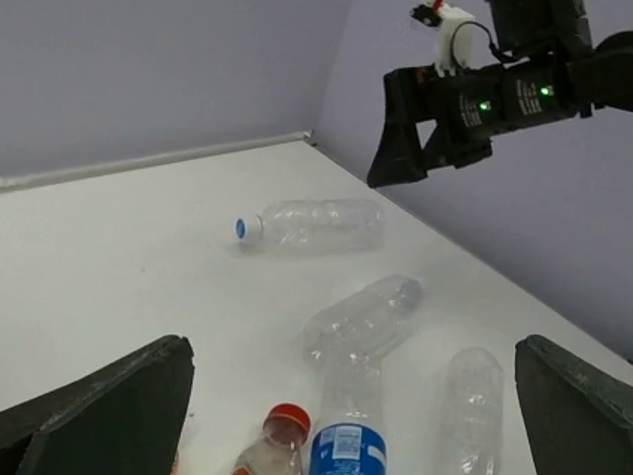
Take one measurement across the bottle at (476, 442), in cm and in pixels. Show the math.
Physical size ≈ 6.2 cm
Endpoints: (438, 439), (501, 444)
Apparent size = √((501 − 438)² + (444 − 439)²) = 63 px
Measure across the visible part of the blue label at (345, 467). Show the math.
Physical size ≈ 5.9 cm
Endpoints: (311, 465), (384, 471)
Apparent size = √((384 − 311)² + (471 − 465)²) = 73 px
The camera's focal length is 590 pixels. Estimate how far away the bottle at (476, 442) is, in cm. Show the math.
Distance from the camera = focal length × physical size ÷ apparent size = 590 × 6.2 ÷ 63 = 58.1 cm
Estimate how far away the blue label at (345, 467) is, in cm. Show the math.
Distance from the camera = focal length × physical size ÷ apparent size = 590 × 5.9 ÷ 73 = 47.7 cm
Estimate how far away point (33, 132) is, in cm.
70.7
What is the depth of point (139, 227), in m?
0.709
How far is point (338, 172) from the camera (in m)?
1.004
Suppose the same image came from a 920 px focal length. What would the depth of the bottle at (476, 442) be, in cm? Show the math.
Distance from the camera = focal length × physical size ÷ apparent size = 920 × 6.2 ÷ 63 = 90.5 cm
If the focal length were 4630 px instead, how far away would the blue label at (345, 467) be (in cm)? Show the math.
Distance from the camera = focal length × physical size ÷ apparent size = 4630 × 5.9 ÷ 73 = 374.2 cm
